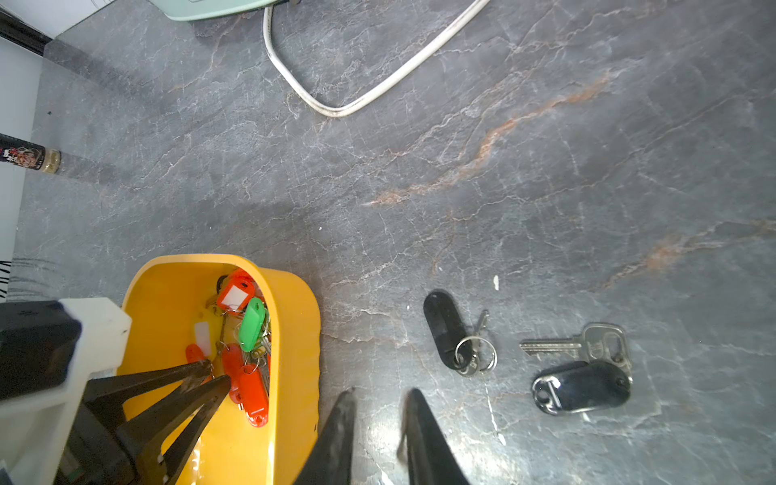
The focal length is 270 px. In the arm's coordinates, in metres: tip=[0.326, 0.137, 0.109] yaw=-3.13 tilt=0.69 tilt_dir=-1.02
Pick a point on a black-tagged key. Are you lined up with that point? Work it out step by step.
Black-tagged key: pixel (445, 327)
Where the gripper would land if lowered vertically: (438, 337)
Error right in the image ≈ 0.004 m
Error up in the image ≈ 0.006 m
Image right, in the arm's axes = (cos(yaw), sin(yaw)) = (cos(-3.13), sin(-3.13)) = (-1.000, -0.012)
Image up, in the arm's axes = (-sin(yaw), cos(yaw)) = (0.012, -1.000)
Move = error right × image right + error up × image up = 0.004 × (-1.000, -0.012) + 0.006 × (0.012, -1.000) = (-0.004, -0.006) m
Goal = tip + move = (0.326, 0.137) + (-0.004, -0.006) = (0.322, 0.131) m
Distance to move = √((-0.004)² + (-0.006)²) = 0.007 m
Lined up (within 0.02 m)? 0.007 < 0.02, so yes
